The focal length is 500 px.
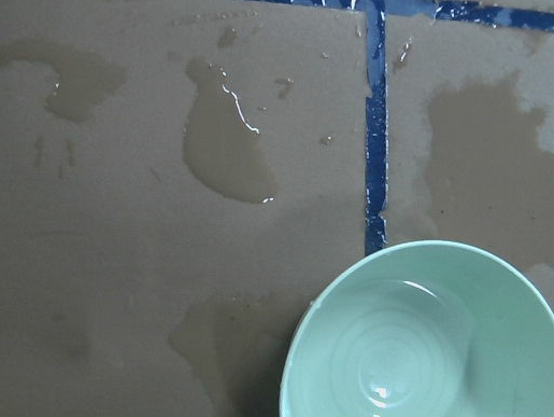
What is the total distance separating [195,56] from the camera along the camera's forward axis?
0.22 meters

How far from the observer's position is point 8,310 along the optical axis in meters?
0.20

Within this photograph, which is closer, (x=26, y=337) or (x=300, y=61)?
(x=26, y=337)

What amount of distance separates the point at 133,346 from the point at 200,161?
84 mm

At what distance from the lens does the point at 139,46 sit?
0.22 metres

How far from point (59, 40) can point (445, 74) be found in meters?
0.18

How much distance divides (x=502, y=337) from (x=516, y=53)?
14.1 cm

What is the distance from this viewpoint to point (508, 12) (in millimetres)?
252

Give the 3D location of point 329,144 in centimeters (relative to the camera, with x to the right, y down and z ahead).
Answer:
(2.4, -2.9, 23.2)

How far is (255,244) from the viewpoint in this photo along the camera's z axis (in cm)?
22.4

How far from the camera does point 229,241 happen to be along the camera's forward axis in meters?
0.22

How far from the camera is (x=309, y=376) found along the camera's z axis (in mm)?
217

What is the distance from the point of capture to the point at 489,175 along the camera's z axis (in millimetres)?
245

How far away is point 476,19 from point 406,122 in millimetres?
65

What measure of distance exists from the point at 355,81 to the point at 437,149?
0.169 feet

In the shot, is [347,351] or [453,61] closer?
[347,351]

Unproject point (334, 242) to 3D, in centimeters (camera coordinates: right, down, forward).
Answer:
(2.6, 1.6, 23.0)

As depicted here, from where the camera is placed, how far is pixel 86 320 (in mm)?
209

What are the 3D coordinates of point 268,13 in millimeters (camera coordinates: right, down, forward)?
(-4, -89, 230)

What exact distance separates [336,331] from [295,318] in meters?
0.02

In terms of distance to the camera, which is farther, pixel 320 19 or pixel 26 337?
pixel 320 19
